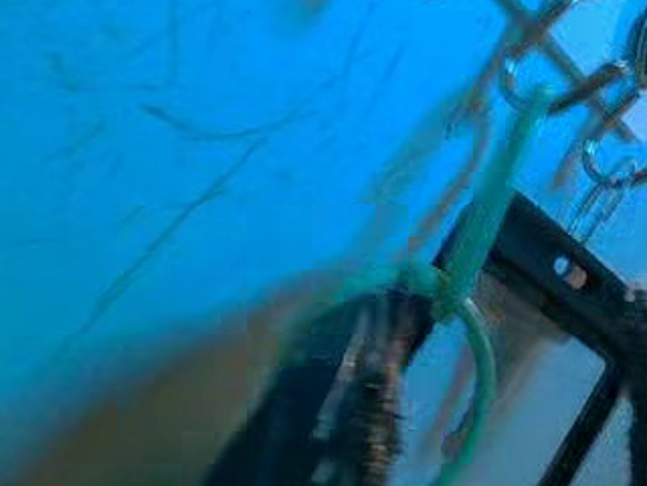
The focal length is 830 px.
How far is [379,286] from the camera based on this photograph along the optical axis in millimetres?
136

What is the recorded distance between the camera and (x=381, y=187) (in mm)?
127

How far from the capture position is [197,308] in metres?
0.110

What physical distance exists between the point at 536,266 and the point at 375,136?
0.194 ft

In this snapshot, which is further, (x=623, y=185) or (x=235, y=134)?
(x=623, y=185)

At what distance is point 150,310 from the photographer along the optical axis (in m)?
0.105

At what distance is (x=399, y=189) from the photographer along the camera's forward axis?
0.130m

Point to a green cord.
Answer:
[480, 229]

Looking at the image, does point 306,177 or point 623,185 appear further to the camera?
point 623,185

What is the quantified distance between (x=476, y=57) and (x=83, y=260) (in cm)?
6.9

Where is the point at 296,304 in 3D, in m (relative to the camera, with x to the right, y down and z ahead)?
(-0.004, 0.009, 0.124)

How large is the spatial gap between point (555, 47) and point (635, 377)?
0.069 m

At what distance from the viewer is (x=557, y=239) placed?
0.163m

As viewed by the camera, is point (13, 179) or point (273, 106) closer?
point (13, 179)

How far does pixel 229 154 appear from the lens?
0.338ft

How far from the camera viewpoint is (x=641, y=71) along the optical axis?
0.542 feet

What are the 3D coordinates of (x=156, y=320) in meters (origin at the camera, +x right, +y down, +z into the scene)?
(-0.021, 0.010, 0.106)

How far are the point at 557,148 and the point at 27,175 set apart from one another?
0.355 feet
